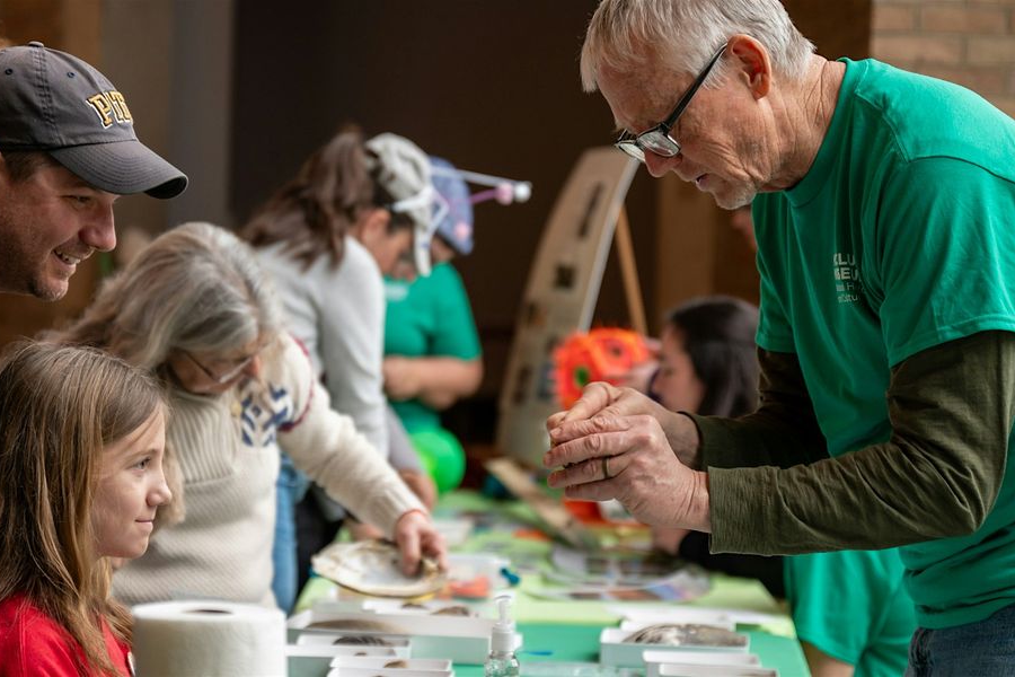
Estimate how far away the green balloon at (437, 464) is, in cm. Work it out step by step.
Edges: (425, 426), (456, 488)
Actual size ≈ 22.7 cm
Size in the image = √((456 − 425)² + (488 − 426)²) = 69 px
Focal length ≈ 1380 px
Distance = focal length × actual size / size in the image = 1380 × 22.7 / 69 = 454.0 cm
